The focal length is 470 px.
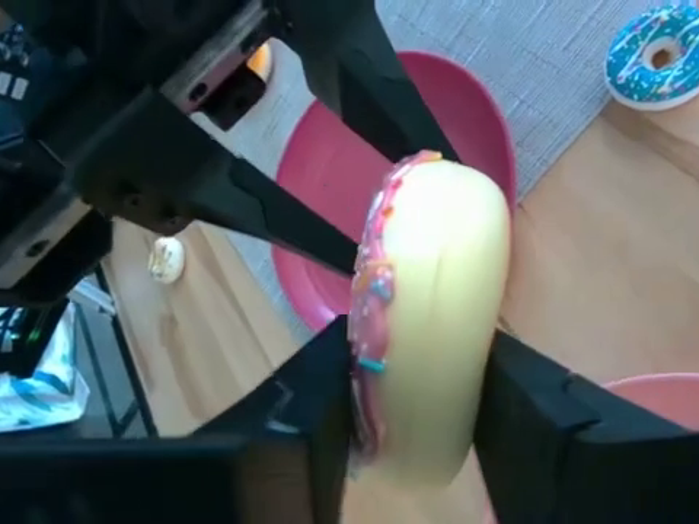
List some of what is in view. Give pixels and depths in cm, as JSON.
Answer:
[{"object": "blue donut", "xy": [663, 57], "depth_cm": 21.1}, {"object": "pink-frosted donut", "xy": [424, 312], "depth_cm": 8.0}]

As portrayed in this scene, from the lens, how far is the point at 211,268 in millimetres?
474

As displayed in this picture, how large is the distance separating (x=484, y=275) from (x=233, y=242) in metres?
0.396

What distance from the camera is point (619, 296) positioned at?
0.234 meters

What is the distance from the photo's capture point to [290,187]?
373 mm

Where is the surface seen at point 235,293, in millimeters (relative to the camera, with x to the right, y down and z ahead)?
(-105, 29, 444)

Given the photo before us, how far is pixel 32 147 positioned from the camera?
12.0 cm

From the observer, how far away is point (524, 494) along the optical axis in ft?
0.234

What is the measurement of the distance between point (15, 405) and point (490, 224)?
131.74 inches

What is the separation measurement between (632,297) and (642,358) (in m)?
0.030

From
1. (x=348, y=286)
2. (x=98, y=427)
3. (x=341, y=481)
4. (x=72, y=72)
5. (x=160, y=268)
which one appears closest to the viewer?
(x=341, y=481)

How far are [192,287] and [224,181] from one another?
0.397m

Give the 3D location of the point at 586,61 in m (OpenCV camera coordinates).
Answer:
(0.130, -0.110, 0.253)

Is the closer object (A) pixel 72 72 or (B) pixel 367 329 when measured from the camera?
(B) pixel 367 329

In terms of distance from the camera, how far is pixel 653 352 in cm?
22.1

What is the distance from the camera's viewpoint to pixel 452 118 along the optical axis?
11.72 inches

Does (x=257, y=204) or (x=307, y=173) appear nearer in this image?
(x=257, y=204)

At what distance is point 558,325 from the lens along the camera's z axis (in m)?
0.252
